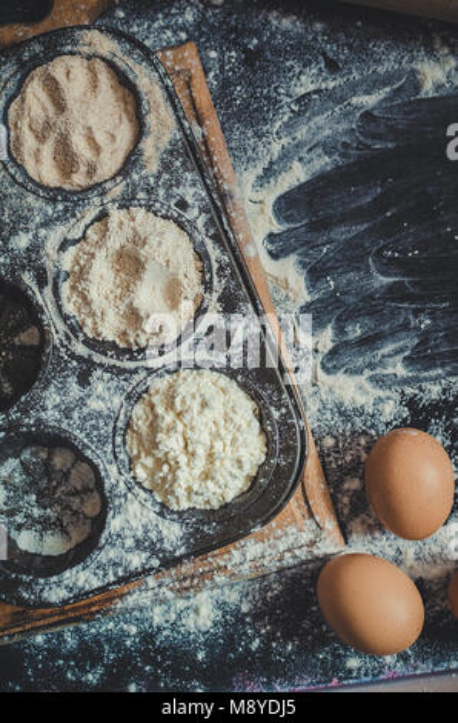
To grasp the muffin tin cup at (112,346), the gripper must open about seventy-one millimetres.
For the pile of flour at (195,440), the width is sixty millimetres.
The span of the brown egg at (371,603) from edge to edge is thirty-nine millimetres.
